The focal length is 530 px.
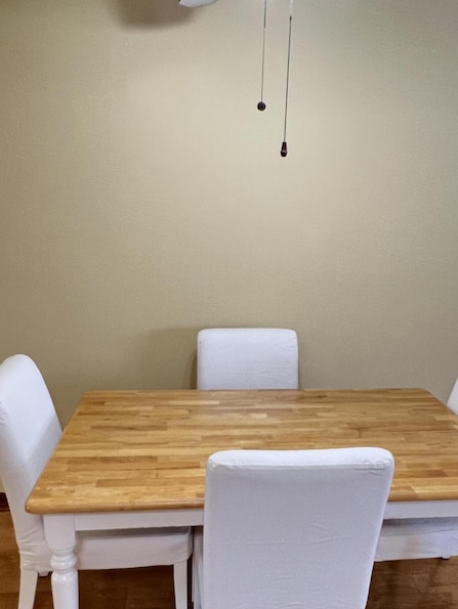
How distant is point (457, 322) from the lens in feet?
8.17

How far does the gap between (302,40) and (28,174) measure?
126cm

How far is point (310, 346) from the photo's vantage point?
2468 mm

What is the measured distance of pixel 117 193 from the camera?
2323 millimetres

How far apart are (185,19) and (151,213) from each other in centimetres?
77

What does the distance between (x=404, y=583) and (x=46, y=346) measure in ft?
5.90

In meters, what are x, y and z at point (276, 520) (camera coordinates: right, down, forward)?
(0.10, 0.47, 1.13)

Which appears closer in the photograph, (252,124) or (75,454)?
(75,454)

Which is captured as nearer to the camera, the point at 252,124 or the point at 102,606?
the point at 102,606

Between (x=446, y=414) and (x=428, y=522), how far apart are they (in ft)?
1.36

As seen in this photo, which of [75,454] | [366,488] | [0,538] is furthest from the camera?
[0,538]

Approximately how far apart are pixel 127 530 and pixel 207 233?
1.29 meters

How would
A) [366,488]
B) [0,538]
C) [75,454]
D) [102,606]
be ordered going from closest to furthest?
[366,488] → [75,454] → [102,606] → [0,538]

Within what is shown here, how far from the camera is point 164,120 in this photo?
2.29 m

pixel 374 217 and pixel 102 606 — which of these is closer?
pixel 102 606

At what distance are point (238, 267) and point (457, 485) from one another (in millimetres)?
1365

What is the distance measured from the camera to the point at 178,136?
2302 millimetres

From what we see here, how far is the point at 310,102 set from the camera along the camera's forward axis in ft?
7.59

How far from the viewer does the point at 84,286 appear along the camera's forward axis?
2377 mm

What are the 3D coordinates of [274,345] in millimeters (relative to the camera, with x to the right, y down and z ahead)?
(191, 174, 2214)

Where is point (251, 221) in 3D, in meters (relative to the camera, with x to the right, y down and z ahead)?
(0.10, -0.36, 2.37)

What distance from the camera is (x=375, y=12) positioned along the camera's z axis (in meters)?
2.27

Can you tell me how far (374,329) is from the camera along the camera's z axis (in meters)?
2.47
